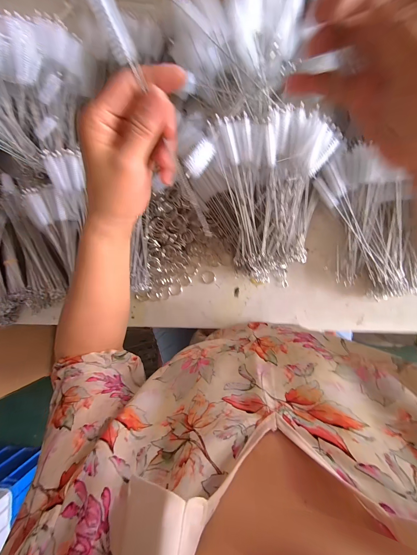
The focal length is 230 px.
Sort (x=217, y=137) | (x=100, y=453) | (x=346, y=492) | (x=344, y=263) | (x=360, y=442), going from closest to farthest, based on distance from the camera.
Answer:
(x=346, y=492) → (x=360, y=442) → (x=100, y=453) → (x=217, y=137) → (x=344, y=263)

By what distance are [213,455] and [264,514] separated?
0.045m

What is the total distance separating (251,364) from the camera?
0.800ft

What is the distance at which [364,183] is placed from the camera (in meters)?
0.337

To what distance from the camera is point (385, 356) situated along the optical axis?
0.252m

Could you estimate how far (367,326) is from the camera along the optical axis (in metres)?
0.386

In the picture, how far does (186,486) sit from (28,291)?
1.480ft

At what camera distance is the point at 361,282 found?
0.384 m

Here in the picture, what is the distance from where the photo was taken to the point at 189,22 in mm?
307

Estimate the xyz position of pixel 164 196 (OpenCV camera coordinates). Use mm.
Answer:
(-76, -142, 396)

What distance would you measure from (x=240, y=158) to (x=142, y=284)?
0.878 ft

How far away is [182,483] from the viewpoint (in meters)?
0.155

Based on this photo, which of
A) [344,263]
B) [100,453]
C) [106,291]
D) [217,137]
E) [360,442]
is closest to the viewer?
[360,442]

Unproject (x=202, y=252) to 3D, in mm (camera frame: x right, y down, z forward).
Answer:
(-11, -46, 427)

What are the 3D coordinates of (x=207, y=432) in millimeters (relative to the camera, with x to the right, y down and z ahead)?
(-1, 123, 181)

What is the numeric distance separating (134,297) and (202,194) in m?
0.231

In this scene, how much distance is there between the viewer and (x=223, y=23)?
313 millimetres

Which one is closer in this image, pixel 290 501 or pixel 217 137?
pixel 290 501

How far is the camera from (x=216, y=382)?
23.1 centimetres

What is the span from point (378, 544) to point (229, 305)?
1.064 feet

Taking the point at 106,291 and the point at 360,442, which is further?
the point at 106,291

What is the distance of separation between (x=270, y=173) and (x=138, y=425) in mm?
340
